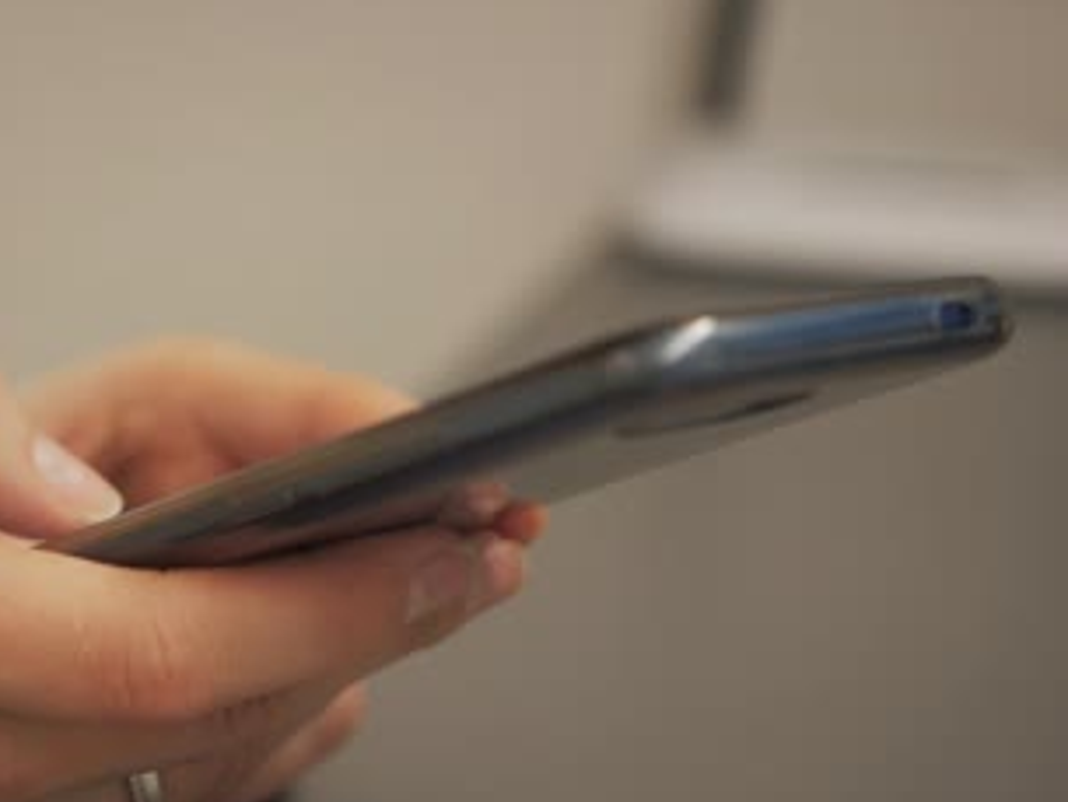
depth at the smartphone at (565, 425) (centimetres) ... 32.6
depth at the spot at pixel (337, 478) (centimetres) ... 35.3
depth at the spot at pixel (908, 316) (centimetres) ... 34.1
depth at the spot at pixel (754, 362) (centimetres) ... 32.3
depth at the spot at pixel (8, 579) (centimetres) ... 38.9
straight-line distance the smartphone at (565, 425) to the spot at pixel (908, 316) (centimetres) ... 5.0
